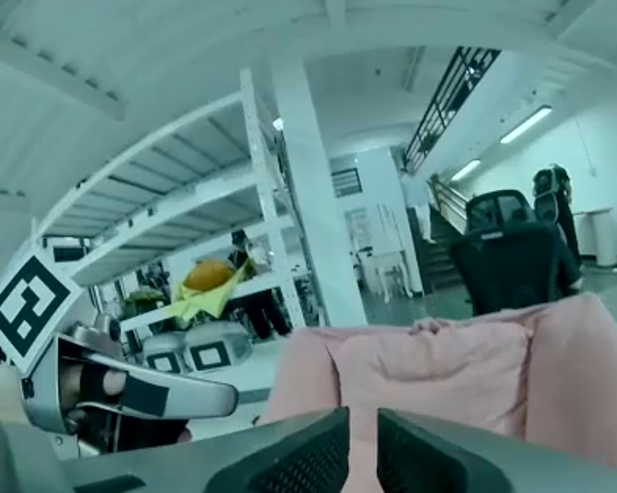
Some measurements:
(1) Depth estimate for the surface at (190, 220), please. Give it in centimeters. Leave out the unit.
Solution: 115
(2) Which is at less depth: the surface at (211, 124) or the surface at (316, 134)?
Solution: surface at (211, 124)
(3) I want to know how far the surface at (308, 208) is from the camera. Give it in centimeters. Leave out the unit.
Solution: 135
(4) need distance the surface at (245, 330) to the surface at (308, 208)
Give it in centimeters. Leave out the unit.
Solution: 80
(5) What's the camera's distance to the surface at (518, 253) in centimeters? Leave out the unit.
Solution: 76
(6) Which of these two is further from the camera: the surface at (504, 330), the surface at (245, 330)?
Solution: surface at (245, 330)
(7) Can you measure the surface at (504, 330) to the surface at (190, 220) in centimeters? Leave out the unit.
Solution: 126
